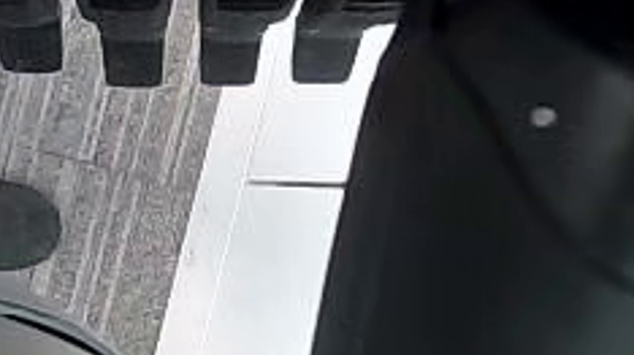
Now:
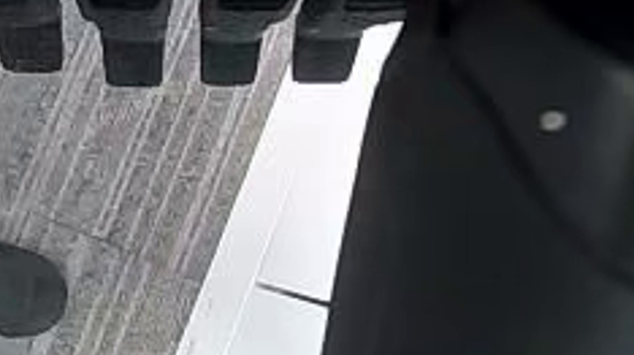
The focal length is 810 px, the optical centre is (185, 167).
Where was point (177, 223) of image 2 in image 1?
[162, 137]
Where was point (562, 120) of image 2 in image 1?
on the gripper
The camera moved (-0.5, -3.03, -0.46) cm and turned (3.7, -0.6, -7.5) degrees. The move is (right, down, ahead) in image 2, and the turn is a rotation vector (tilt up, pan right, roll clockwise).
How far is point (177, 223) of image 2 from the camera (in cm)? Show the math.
In image 1: (162, 137)
Lens distortion: small
Without the rotation = (162, 137) rotated by (-3.7, 0.6, 7.5) degrees = (171, 187)
Disparity in y = 187 - 223 = -36 px
Pixels from centre = 187 - 167 = 20 px
Depth = (focal length · move down - pixels from centre · move ahead) / disparity = (810 · (-3.03) - 20 · (-0.46)) / (-36) = (-2454.3 - (-9.2)) / (-36) = -2445.1 / (-36) = 67.9 cm
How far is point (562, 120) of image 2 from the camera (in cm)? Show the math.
In image 1: it moves with the camera, so can't triangulate
Depth by eye ≈ 4.6 cm
